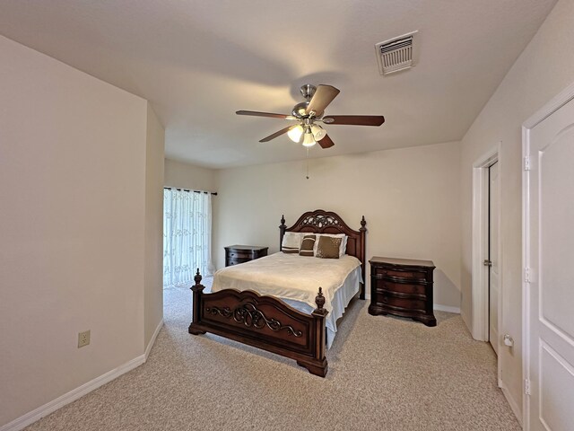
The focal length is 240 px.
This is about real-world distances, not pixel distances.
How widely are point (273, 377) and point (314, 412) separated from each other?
486 millimetres

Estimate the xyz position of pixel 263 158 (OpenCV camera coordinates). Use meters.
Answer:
(-0.45, -1.07, 4.60)

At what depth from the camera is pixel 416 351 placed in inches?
98.2

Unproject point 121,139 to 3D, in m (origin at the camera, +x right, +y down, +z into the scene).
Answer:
(-1.46, -0.67, 2.15)

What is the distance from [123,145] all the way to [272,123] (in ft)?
5.00

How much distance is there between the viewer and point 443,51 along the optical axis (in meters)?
1.61

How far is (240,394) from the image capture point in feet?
6.21

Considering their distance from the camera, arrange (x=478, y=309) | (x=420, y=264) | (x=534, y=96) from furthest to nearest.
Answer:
(x=420, y=264) → (x=478, y=309) → (x=534, y=96)

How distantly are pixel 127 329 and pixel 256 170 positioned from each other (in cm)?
369

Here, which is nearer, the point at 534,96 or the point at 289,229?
the point at 534,96

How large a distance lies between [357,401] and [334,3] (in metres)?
2.55

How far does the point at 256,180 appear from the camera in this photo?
5.21 metres

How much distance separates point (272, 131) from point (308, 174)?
64.6 inches

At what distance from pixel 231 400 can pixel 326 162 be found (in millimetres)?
3699

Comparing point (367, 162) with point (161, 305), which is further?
point (367, 162)

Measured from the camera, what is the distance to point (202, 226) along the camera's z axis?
5320 millimetres

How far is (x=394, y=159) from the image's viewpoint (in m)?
3.94

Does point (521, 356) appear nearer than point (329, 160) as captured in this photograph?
Yes

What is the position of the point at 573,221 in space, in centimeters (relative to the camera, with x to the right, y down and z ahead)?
(134, 3, 114)

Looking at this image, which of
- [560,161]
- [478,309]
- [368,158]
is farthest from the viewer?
[368,158]

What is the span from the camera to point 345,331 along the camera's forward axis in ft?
9.58

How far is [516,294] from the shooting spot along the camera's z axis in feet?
5.64

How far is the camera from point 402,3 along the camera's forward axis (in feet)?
4.09
